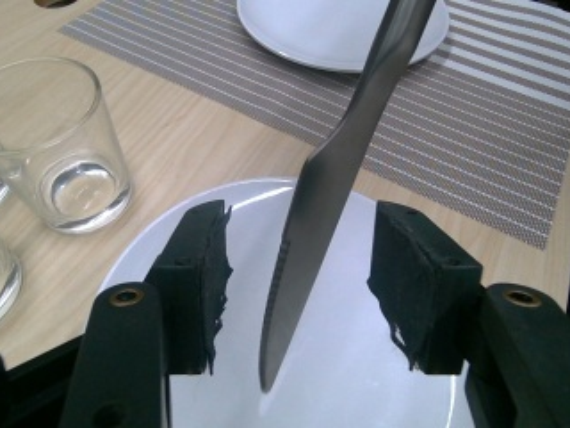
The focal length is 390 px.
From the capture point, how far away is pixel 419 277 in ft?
0.269

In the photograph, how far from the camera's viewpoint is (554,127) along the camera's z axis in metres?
0.324

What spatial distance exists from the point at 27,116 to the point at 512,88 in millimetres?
382

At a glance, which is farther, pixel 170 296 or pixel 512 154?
pixel 512 154

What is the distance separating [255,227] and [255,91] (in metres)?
0.140

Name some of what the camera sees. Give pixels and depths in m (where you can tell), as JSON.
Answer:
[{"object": "blade", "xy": [319, 205]}, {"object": "plate", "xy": [353, 378], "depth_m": 0.205}]

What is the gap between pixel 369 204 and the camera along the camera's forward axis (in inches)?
9.52

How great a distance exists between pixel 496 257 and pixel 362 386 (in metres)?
0.125

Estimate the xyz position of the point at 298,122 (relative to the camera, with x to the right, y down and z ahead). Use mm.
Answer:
(10, -74, 311)

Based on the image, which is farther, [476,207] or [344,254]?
[476,207]

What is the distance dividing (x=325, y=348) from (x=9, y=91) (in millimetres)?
231

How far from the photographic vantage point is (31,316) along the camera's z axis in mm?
216

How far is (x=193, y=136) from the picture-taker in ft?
0.976

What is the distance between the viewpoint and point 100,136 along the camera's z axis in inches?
8.02

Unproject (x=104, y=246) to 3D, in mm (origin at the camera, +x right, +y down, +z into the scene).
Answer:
(-116, 21, 242)

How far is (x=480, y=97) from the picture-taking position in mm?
339

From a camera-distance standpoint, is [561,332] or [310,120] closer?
[561,332]

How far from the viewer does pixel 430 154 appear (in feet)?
0.986
